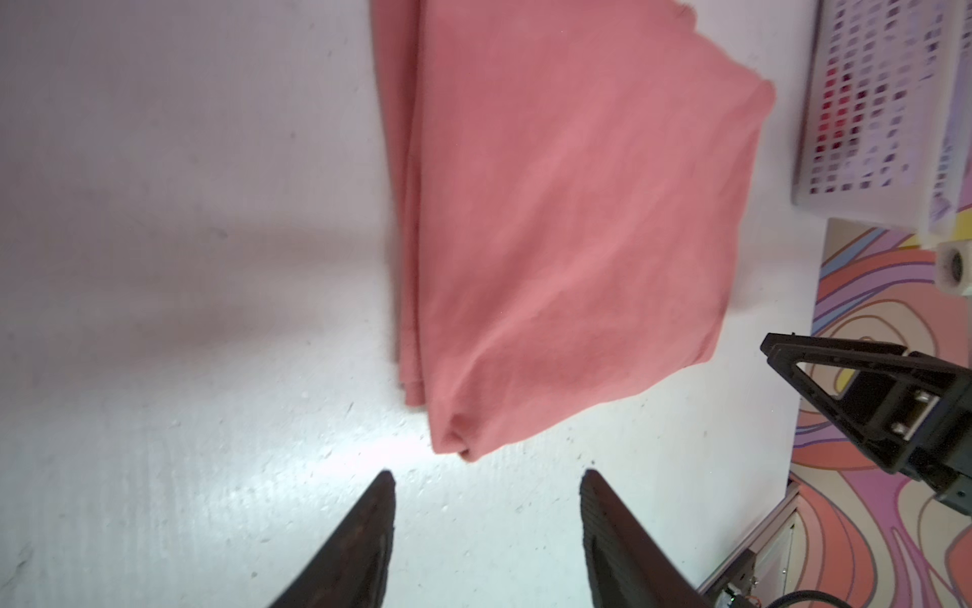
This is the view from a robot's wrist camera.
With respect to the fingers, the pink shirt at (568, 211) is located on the right.
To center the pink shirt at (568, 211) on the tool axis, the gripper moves 4.0 cm right and 5.1 cm up.
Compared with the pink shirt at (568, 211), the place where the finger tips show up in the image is lower.
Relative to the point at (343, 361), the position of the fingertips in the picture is lower.
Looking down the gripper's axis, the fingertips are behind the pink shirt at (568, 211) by 9.8 cm.
